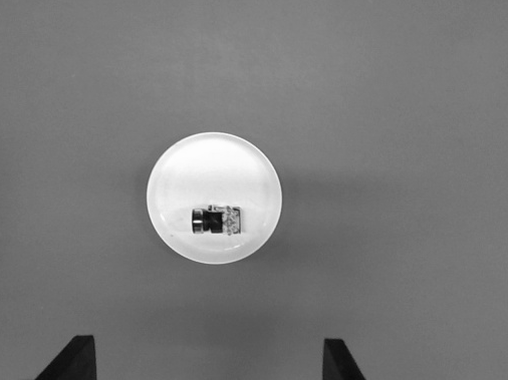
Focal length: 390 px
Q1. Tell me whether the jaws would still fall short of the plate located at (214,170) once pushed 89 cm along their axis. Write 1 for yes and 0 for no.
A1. 0

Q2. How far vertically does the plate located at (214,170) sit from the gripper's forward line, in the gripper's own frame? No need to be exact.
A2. Up by 7 cm.

